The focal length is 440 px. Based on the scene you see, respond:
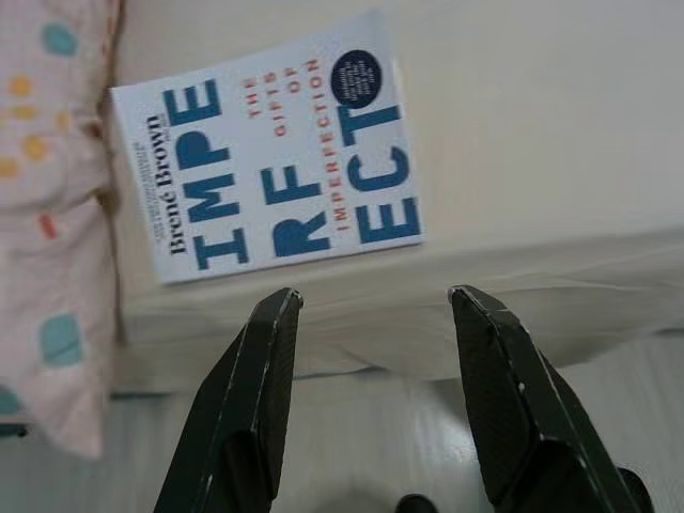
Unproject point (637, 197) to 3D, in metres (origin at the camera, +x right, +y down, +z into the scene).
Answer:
(0.181, -0.035, 0.279)

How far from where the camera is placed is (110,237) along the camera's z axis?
36.2cm

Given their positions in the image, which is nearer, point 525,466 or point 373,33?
point 525,466

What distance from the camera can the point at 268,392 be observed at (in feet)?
0.251

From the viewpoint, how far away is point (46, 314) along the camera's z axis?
28.6 cm

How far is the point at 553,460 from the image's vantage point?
0.067 metres

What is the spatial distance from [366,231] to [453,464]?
1.622 ft

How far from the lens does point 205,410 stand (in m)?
0.071

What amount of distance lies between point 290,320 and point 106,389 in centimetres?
27.1

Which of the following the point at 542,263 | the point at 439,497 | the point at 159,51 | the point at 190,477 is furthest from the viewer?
the point at 439,497

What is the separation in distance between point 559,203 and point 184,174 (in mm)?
272

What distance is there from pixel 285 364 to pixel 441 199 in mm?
231

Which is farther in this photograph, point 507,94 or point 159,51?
point 159,51

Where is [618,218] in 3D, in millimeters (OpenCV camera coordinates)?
(168, -22, 278)

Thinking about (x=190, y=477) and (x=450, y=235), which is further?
(x=450, y=235)

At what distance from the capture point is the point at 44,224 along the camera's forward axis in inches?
11.80

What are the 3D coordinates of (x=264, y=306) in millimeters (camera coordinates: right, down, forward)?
(-19, 12, 96)

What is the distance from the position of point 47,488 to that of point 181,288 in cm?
72.4

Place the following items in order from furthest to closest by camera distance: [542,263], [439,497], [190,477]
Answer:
[439,497] → [542,263] → [190,477]

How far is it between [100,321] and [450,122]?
0.963 ft

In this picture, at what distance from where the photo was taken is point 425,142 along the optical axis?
1.050 feet

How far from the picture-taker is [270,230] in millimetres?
331

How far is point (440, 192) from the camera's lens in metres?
0.304
